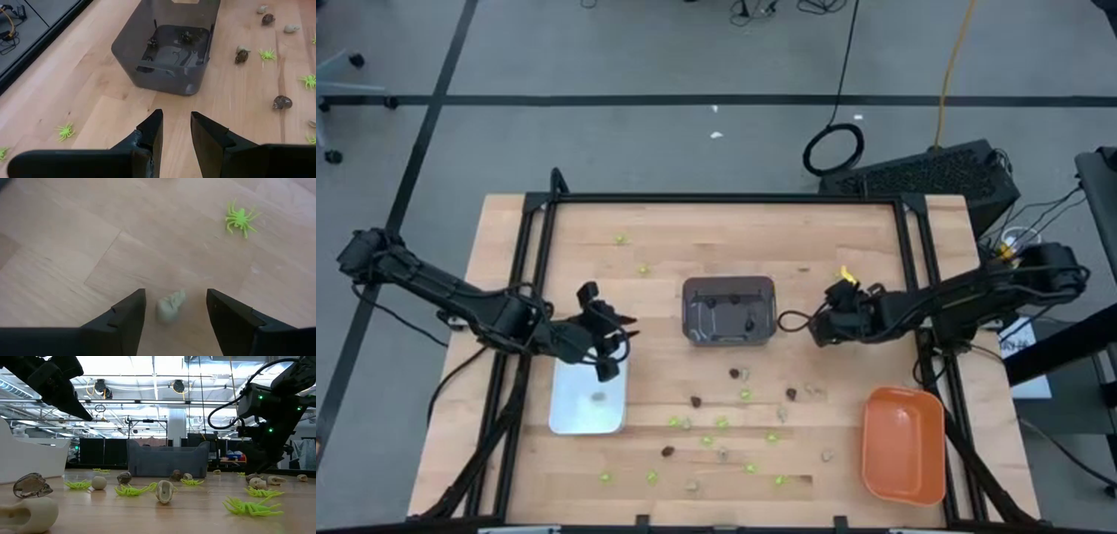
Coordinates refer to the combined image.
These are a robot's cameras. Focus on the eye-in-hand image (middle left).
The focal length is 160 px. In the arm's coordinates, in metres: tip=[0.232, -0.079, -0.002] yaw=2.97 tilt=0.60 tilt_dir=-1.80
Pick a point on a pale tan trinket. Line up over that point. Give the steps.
Pale tan trinket: at (170, 307)
Spot straight below the gripper: (173, 295)
Offset right in the picture: about -0.003 m
Offset up in the picture: about -0.009 m
Picture right, in the arm's axes = (cos(yaw), sin(yaw)) = (cos(2.97), sin(2.97)) = (-0.985, 0.171)
Picture up, in the arm's axes = (-sin(yaw), cos(yaw)) = (-0.171, -0.985)
Move = offset right * picture right + offset up * picture up = -0.003 * (-0.985, 0.171) + (-0.009) * (-0.171, -0.985) = (0.004, 0.008) m
New position = tip + move = (0.232, -0.079) + (0.004, 0.008) = (0.236, -0.071) m
Distance to move = sqrt(0.004^2 + 0.008^2) = 0.009 m
Lined up before the move (within 0.02 m)? 0.009 < 0.02, so yes
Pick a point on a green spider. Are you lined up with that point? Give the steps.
Green spider: at (240, 218)
Spot straight below the gripper: (173, 295)
Offset right in the picture: about 0.059 m
Offset up in the picture: about 0.064 m
Picture right, in the arm's axes = (cos(yaw), sin(yaw)) = (cos(2.97), sin(2.97)) = (-0.985, 0.171)
Picture up, in the arm's axes = (-sin(yaw), cos(yaw)) = (-0.171, -0.985)
Move = offset right * picture right + offset up * picture up = 0.059 * (-0.985, 0.171) + 0.064 * (-0.171, -0.985) = (-0.069, -0.053) m
New position = tip + move = (0.232, -0.079) + (-0.069, -0.053) = (0.163, -0.132) m
Distance to move = sqrt((-0.069)^2 + (-0.053)^2) = 0.087 m
Lined up (within 0.02 m)? 0.087 >= 0.02, so no
